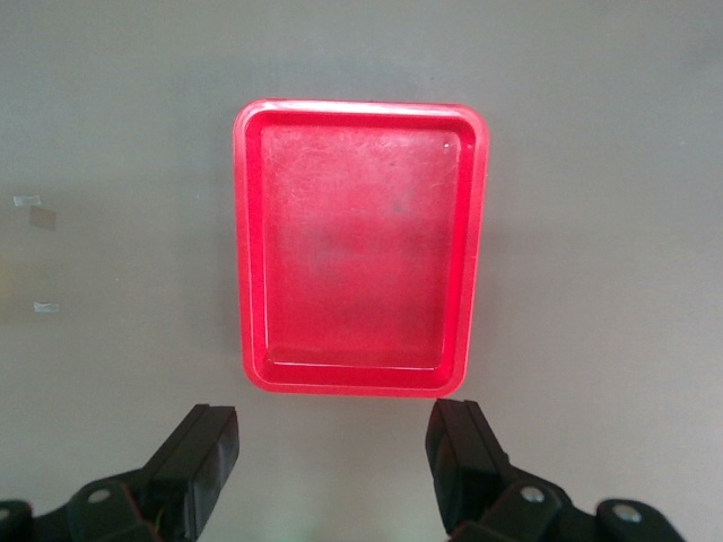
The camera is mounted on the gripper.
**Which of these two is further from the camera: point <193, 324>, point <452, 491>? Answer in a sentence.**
My answer is point <193, 324>.

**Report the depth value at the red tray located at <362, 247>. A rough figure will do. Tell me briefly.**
508 mm from the camera.

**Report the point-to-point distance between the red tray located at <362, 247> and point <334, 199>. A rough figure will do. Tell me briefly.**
Around 64 mm, point to point.

